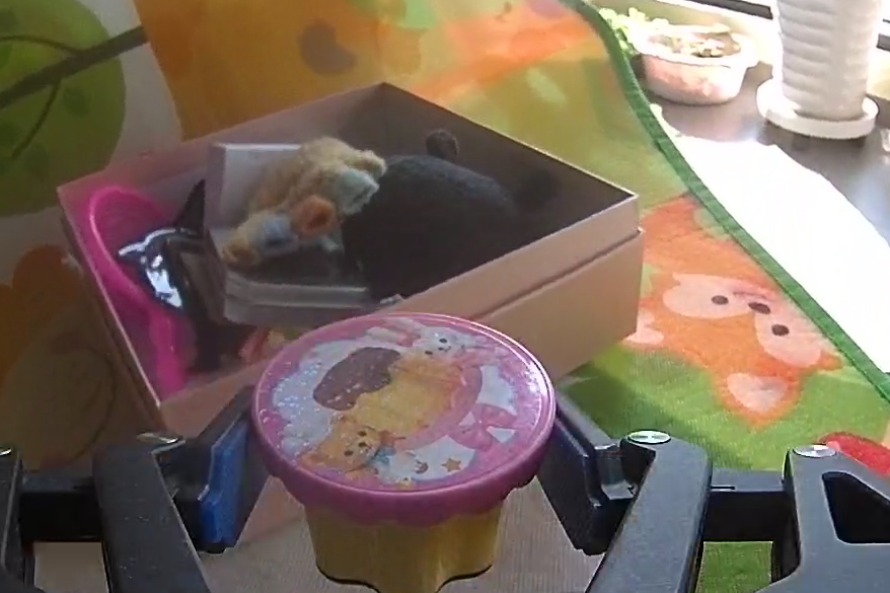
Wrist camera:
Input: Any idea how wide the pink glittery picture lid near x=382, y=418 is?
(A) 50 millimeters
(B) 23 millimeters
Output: A
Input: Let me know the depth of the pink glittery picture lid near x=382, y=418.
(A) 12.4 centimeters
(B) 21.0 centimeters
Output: A
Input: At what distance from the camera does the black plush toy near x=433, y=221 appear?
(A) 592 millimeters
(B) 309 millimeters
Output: B
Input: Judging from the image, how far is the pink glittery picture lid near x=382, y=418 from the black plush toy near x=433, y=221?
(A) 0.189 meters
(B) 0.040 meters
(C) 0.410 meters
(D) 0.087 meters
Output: A
